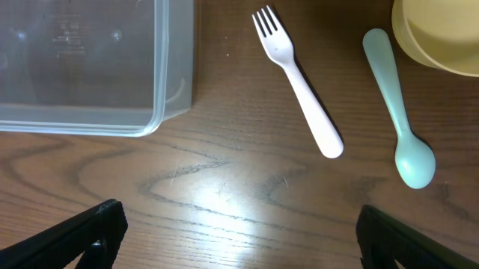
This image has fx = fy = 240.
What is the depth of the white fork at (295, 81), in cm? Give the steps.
Actual span ≈ 15.5 cm
Edges: (263, 17), (334, 157)
Apparent span = sqrt((334 - 263)^2 + (157 - 17)^2) = 157 px
Distance = focal length * actual span / apparent span = 240 * 15.5 / 157 = 23.7 cm
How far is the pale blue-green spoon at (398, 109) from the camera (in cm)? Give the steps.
Actual span ≈ 15.8 cm
Edges: (371, 29), (424, 186)
Apparent span = sqrt((424 - 371)^2 + (186 - 29)^2) = 166 px
Distance = focal length * actual span / apparent span = 240 * 15.8 / 166 = 22.8 cm
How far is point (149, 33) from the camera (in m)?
0.255
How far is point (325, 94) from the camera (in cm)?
24.0
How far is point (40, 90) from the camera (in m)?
0.285
